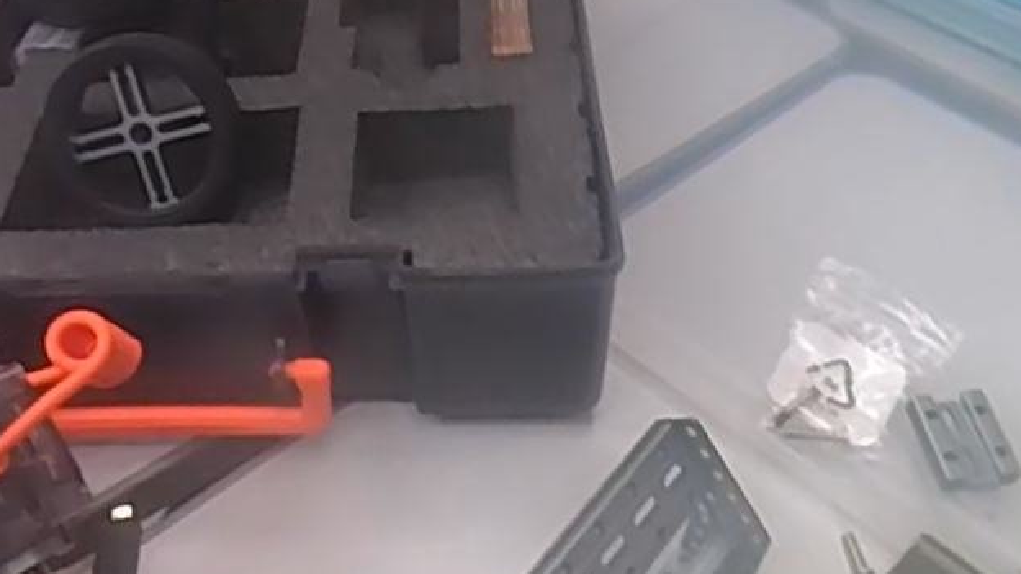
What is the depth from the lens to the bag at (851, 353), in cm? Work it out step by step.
Edge pixels: (878, 281), (784, 436)
True span parallel to the image plane ~ 6.1 cm
Span in pixels = sqrt((878 - 784)**2 + (436 - 281)**2) = 181 px
Focal length ~ 1130 px
Distance = focal length * true span / span in pixels = 1130 * 6.1 / 181 = 38.1 cm
